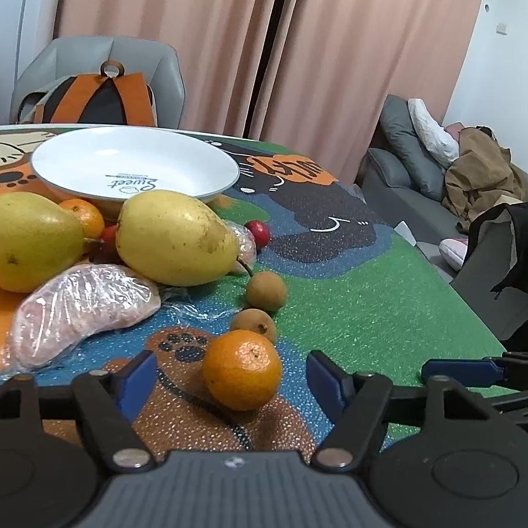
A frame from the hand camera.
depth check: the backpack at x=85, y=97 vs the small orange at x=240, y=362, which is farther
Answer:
The backpack
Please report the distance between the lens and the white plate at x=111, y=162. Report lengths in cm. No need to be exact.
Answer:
36cm
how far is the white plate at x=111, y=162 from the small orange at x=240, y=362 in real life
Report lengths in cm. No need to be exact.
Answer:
30cm
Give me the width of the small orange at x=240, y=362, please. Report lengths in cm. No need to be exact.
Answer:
4cm
